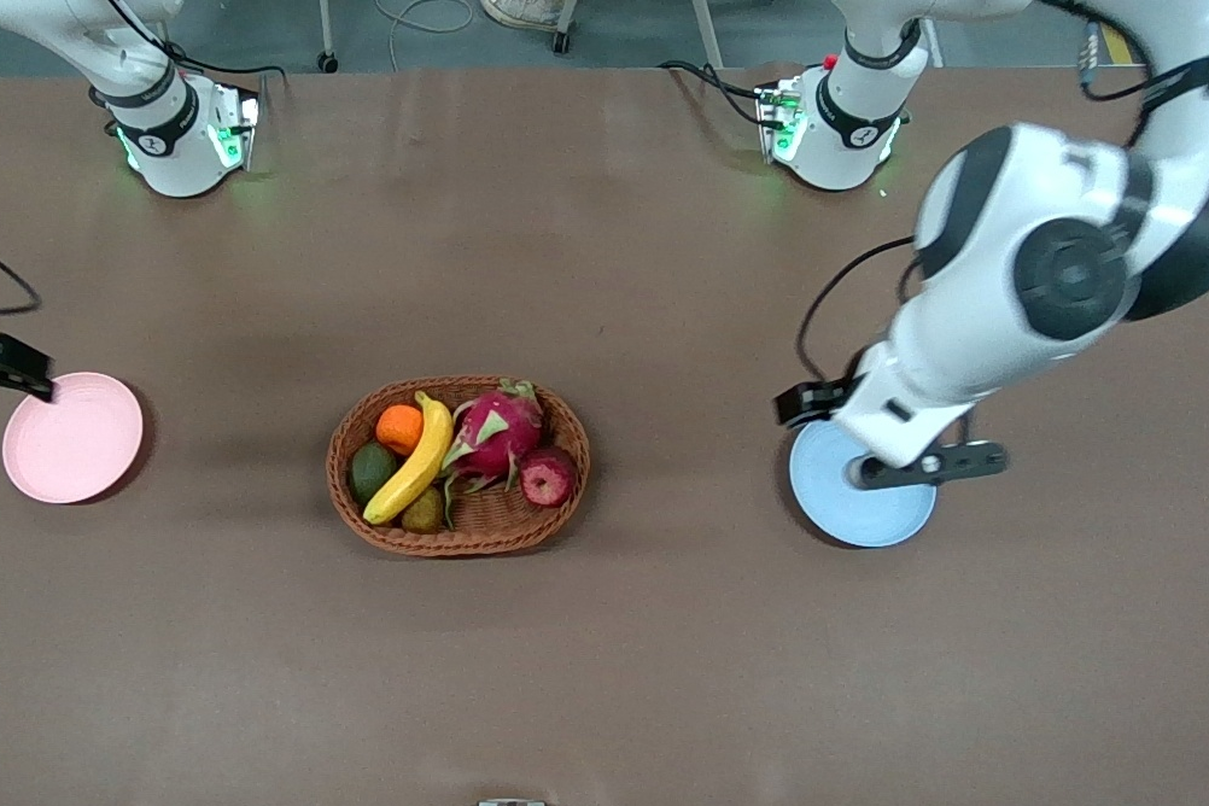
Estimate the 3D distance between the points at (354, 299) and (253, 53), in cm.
165.3
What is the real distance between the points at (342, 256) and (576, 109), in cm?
46.7
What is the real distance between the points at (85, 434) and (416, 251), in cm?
55.6
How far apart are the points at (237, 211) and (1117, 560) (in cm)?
136.9
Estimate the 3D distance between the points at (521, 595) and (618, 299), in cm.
47.2
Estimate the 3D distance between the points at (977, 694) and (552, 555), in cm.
56.3
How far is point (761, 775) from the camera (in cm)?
97.8
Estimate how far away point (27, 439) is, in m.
1.137
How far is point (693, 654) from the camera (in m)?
1.030
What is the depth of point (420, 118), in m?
1.330
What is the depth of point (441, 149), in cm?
130.8
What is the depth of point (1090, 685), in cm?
100.3
